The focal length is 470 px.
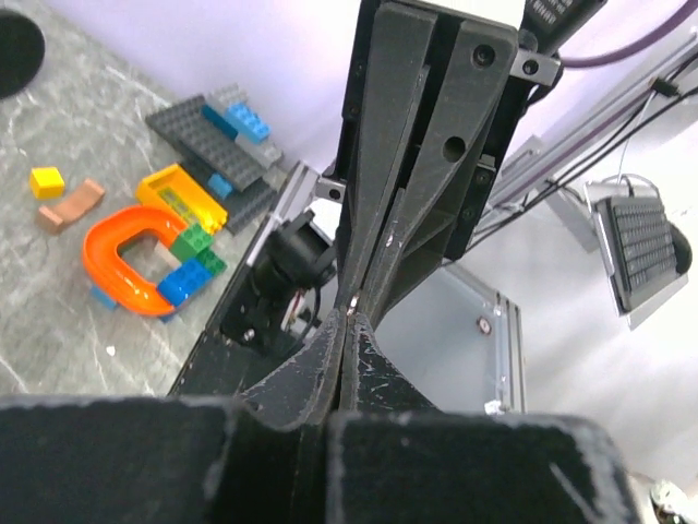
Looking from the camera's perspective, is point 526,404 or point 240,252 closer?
point 240,252

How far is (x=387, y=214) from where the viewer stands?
0.171 metres

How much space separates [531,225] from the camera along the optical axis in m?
1.010

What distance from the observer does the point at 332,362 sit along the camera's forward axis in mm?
99

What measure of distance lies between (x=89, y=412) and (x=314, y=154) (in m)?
0.838

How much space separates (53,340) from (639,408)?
162.1 centimetres

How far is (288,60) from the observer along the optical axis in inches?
28.94

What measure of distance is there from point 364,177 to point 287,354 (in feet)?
1.577

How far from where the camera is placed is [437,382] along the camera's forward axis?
2.525 feet

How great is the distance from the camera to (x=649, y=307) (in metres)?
0.631

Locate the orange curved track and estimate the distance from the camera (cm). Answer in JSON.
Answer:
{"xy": [98, 255], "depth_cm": 51.0}

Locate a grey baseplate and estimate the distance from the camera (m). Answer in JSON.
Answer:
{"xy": [187, 123], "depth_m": 0.681}

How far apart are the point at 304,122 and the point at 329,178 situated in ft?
2.006

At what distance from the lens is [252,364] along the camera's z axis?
0.584 m

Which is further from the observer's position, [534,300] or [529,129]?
[534,300]

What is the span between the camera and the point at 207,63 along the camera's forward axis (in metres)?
0.768

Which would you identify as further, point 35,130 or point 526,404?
point 526,404

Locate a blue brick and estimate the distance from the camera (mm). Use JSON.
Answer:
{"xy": [187, 281], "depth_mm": 532}

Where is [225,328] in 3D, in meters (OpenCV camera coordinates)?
(-0.152, 0.082, 0.590)

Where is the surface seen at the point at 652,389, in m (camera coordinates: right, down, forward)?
(0.922, 0.385, 1.374)
